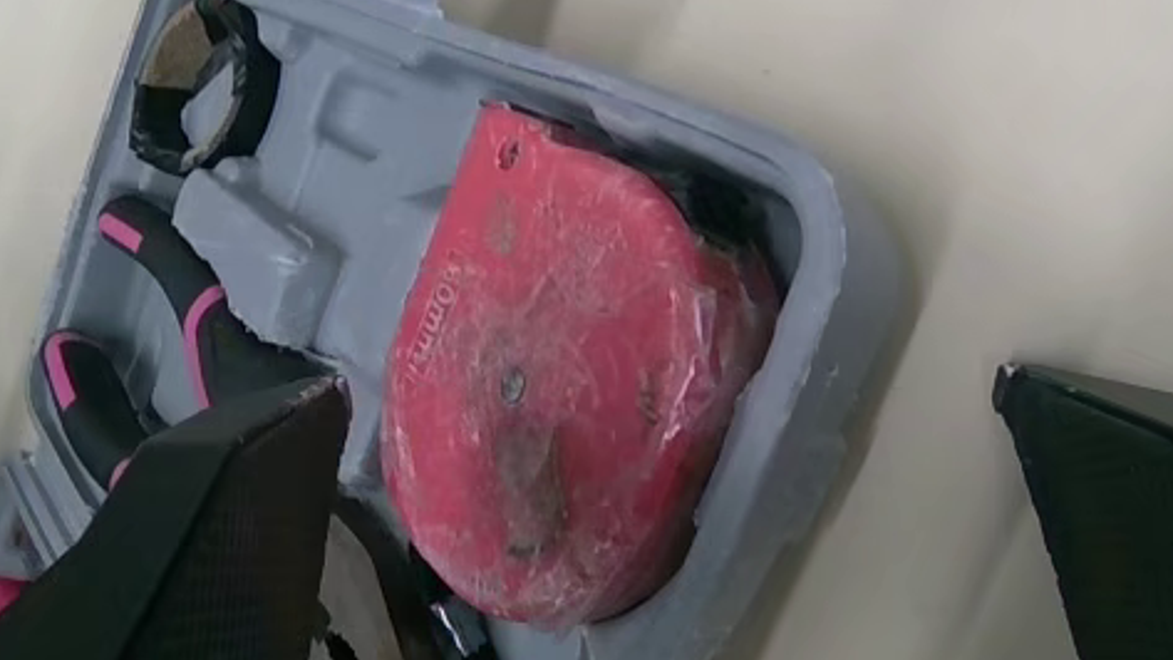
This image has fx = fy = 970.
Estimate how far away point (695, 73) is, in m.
0.14
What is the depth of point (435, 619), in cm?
13.2
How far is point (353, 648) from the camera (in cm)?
13.2
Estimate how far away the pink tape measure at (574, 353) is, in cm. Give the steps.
Actual span ≈ 5.4 cm
Endpoints: (476, 605), (649, 164)
Span in the image = √((649 - 476)² + (605 - 164)²) = 474 px
Depth = focal length × actual span / span in the image = 970 × 5.4 / 474 = 11.1 cm
